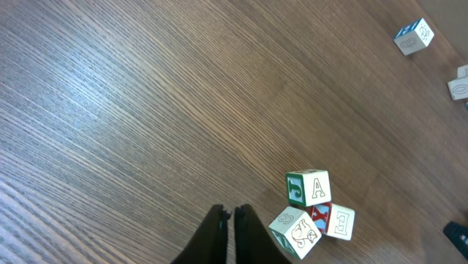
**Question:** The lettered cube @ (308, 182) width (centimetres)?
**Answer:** 4.1 centimetres

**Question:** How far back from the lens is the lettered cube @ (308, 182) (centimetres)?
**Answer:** 22.0 centimetres

